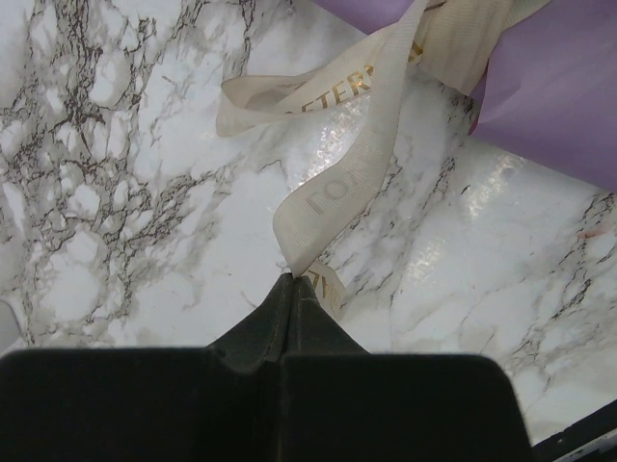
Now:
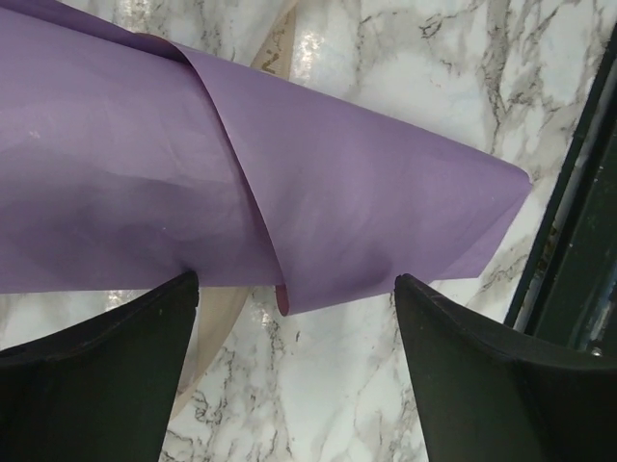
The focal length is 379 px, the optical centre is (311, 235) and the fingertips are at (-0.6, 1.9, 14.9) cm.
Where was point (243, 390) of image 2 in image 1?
[388, 211]
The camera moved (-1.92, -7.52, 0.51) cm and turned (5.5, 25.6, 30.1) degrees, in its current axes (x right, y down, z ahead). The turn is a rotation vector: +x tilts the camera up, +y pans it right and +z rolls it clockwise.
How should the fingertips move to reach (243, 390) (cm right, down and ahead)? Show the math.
Same point in image 1: (388, 211)
Lens distortion: small
Corrected for the turn = (388, 211) rotated by (-5.5, -25.6, -30.1) degrees = (210, 255)
Parallax in y = 255 - 390 = -135 px
Pixels from centre = 255 - 235 = 20 px
Depth = (focal length * move down - pixels from centre * move ahead) / parallax = (379 * (-7.52) - 20 * 0.51) / (-135) = (-2850.08 - 10.2) / (-135) = -2860.28 / (-135) = 21.2 cm
Right of the camera = (x - centre x) * depth / focal length = (243 - 311) * 21.2 / 379 = -3.8 cm
Down from the camera = (y - centre y) * depth / focal length = (390 - 235) * 21.2 / 379 = 8.7 cm
From the fingertips = (right, down, depth) - fingertips = (-3.8, 8.7, 21.2) - (-0.6, 1.9, 14.9) = (-3.2, 6.8, 6.3) cm
Between the fingers? no
